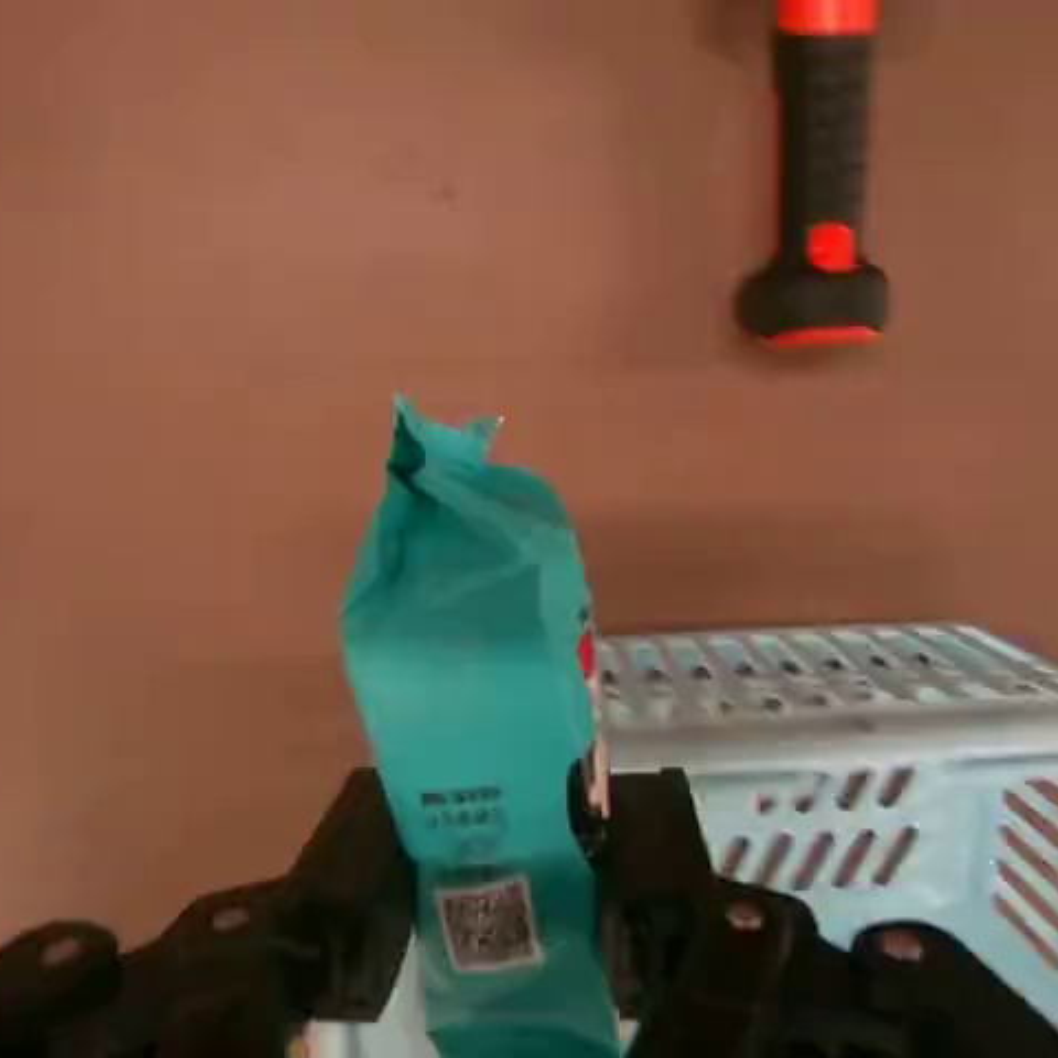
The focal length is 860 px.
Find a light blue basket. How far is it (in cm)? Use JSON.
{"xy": [926, 772], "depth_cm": 23.4}
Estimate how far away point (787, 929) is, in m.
0.10
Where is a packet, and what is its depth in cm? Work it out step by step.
Position in the image: (466, 611)
Endpoints: (371, 736), (591, 721)
Apparent size = sqrt((591 - 371)^2 + (736 - 721)^2) = 221 px
True size: about 2.8 cm
Distance from the camera = focal length * true size / apparent size = 860 * 2.8 / 221 = 10.9 cm
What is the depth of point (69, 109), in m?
0.34
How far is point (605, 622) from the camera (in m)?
0.40
